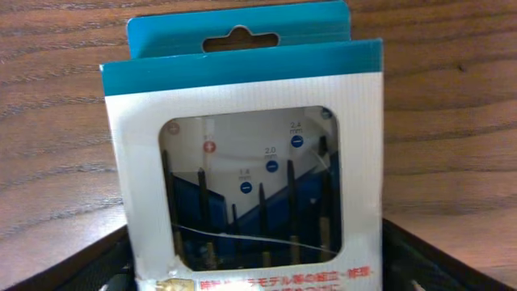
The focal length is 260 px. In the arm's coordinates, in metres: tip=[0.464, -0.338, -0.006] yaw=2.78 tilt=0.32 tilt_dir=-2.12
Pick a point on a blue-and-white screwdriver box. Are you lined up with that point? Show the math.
Blue-and-white screwdriver box: at (246, 125)
Going straight down, the gripper lands at: (255, 240)
Error right in the picture: about -0.003 m
Error up in the picture: about 0.043 m
Picture right, in the arm's axes = (cos(yaw), sin(yaw)) = (cos(2.78), sin(2.78)) = (-0.935, 0.354)
Picture up, in the arm's axes = (-sin(yaw), cos(yaw)) = (-0.354, -0.935)
Move = error right * picture right + error up * picture up = -0.003 * (-0.935, 0.354) + 0.043 * (-0.354, -0.935) = (-0.012, -0.041) m
Goal = tip + move = (0.464, -0.338) + (-0.012, -0.041) = (0.452, -0.379) m
Distance to move = sqrt((-0.012)^2 + (-0.041)^2) = 0.043 m
Lined up (within 0.02 m)? 0.043 >= 0.02, so no
